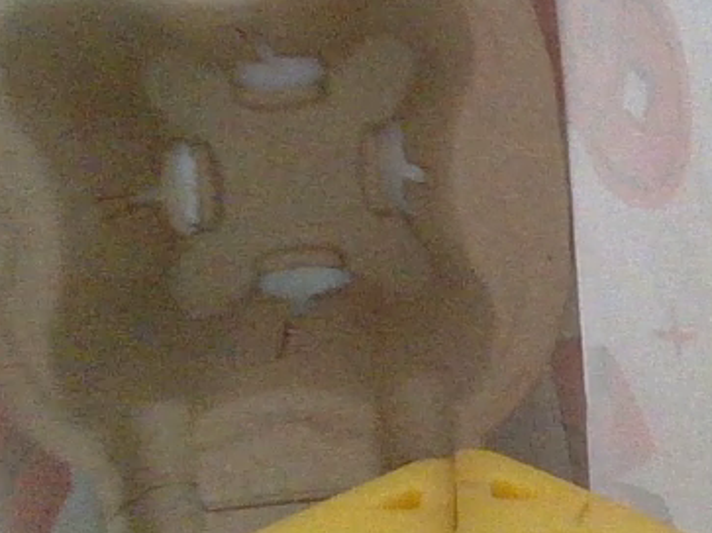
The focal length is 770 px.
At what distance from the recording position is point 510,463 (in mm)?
87

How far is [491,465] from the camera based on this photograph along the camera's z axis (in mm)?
88

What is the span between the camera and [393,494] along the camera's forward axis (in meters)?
0.083

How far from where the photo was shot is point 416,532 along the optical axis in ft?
0.243

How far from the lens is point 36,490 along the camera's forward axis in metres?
0.137

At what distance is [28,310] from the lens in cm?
12.3
